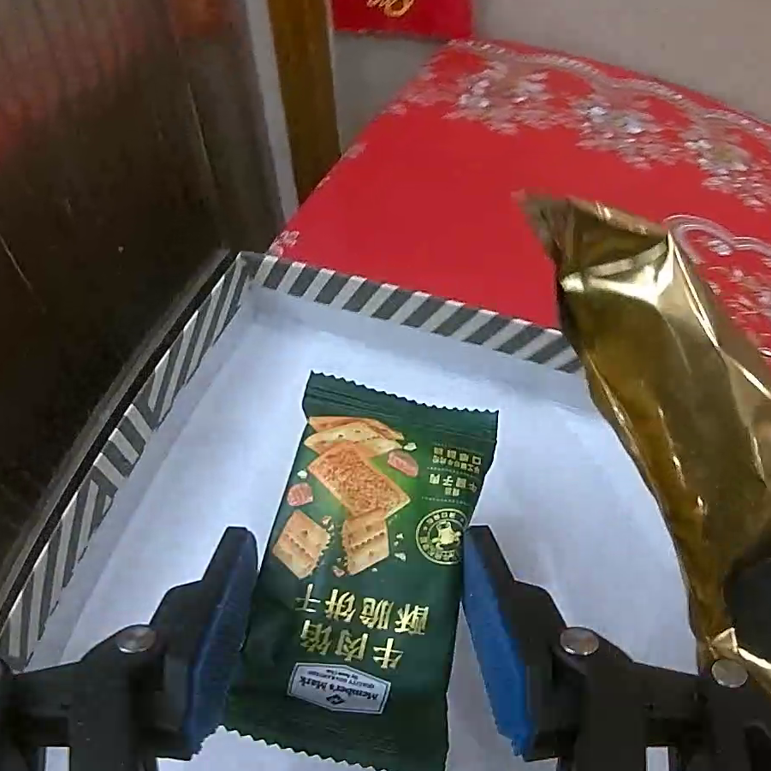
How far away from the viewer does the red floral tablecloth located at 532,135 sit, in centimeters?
approximately 33.2cm
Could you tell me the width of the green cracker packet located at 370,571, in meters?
approximately 0.045m
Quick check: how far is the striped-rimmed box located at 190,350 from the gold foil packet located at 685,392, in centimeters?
approximately 16.5cm
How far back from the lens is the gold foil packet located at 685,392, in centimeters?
approximately 8.0cm
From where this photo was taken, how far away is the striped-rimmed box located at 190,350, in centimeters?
approximately 19.1cm
